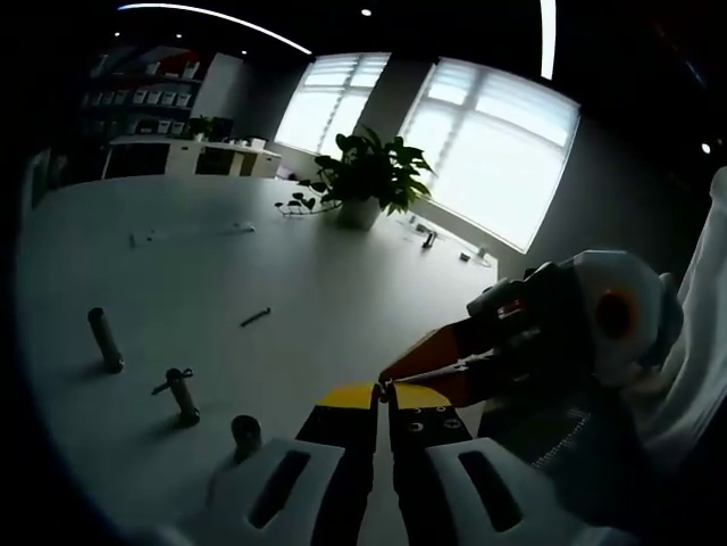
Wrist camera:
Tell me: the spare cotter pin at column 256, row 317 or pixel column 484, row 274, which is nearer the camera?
The spare cotter pin at column 256, row 317.

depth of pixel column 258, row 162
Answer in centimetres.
Approx. 256.3cm.

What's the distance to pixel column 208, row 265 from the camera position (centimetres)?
Approx. 32.1cm.

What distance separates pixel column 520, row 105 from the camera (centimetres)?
Approx. 169.0cm.

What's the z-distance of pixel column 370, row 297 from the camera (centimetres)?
Approx. 45.2cm.

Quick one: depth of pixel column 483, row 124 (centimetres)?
Approx. 195.4cm.

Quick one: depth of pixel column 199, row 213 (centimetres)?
Approx. 45.4cm.

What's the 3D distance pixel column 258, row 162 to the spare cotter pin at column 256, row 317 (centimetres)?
Approx. 308.6cm.

